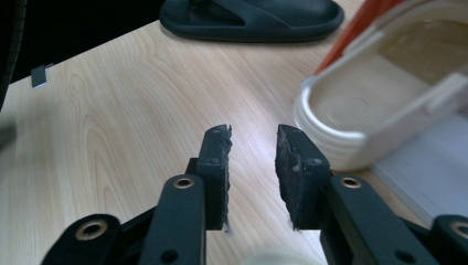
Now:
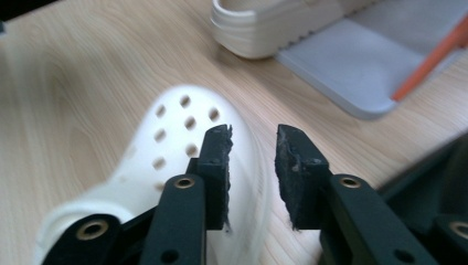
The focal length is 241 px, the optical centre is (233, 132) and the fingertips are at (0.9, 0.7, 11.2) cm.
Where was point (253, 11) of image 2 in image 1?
[362, 133]
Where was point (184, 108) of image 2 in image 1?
out of view
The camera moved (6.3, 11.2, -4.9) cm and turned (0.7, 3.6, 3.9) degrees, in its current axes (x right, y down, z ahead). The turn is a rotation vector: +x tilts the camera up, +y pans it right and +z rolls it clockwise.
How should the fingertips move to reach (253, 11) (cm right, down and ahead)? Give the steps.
In image 1: (362, 133)
Lens distortion: small
Corrected for the turn = (362, 133) rotated by (-0.7, -3.6, -3.9) degrees = (343, 128)
Disparity in y = 128 - 11 = 117 px
Pixels from centre = 128 - 132 = -4 px
Depth = (focal length * move down - pixels from centre * move ahead) / disparity = (241 * 11.2 - (-4) * (-4.9)) / 117 = (2699.2 - 19.6) / 117 = 2679.6 / 117 = 22.9 cm
Right of the camera = (x - centre x) * depth / focal length = (253 - 233) * 22.9 / 241 = 1.9 cm
Down from the camera = (y - centre y) * depth / focal length = (11 - 132) * 22.9 / 241 = -11.5 cm
Offset = (right, down, depth) - fingertips = (1.9, -11.5, 22.9) - (0.9, 0.7, 11.2) = (1.0, -12.2, 11.7) cm
Between the fingers? no
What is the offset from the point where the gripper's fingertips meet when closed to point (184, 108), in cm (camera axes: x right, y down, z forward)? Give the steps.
In image 1: out of view, so can't triangulate
Depth by eye ~ 16.9 cm
Right of the camera = (x - centre x) * depth / focal length = (184 - 233) * 16.9 / 241 = -3.4 cm
Down from the camera = (y - centre y) * depth / focal length = (108 - 132) * 16.9 / 241 = -1.7 cm
Offset = (right, down, depth) - fingertips = (-3.4, -1.7, 16.9) - (0.9, 0.7, 11.2) = (-4.3, -2.4, 5.7) cm
Between the fingers? no
